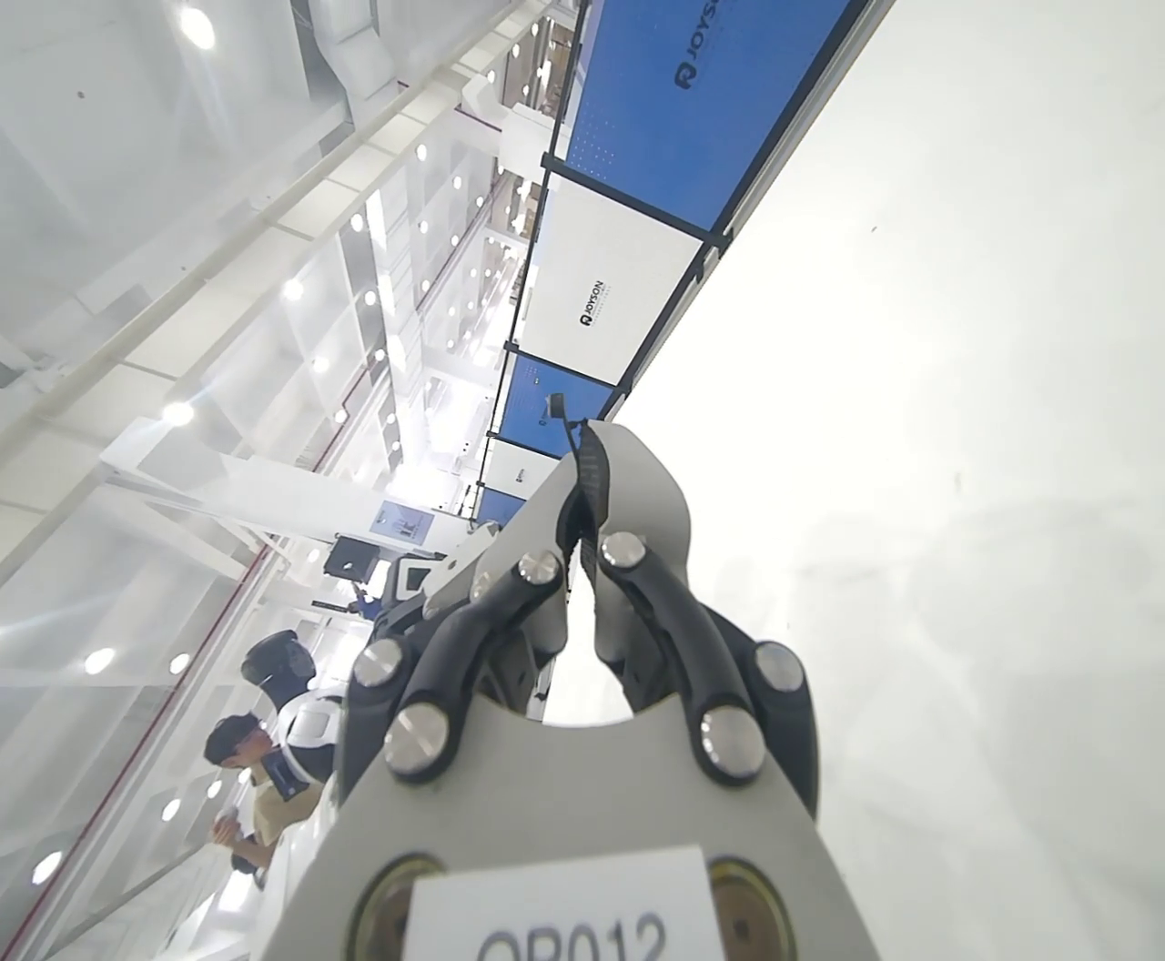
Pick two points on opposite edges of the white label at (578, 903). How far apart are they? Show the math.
Actual size ≈ 3.3 cm
Endpoints: (411, 903), (712, 903)
Size in the image = 712 - 411 = 301 px
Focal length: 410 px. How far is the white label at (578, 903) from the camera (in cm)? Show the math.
Depth = focal length * actual size / size in the image = 410 * 3.3 / 301 = 4.5 cm
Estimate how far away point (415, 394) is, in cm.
588.5
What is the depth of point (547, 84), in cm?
600.3
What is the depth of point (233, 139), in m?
3.41
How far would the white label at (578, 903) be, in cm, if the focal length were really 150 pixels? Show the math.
Depth = focal length * actual size / size in the image = 150 * 3.3 / 301 = 1.6 cm
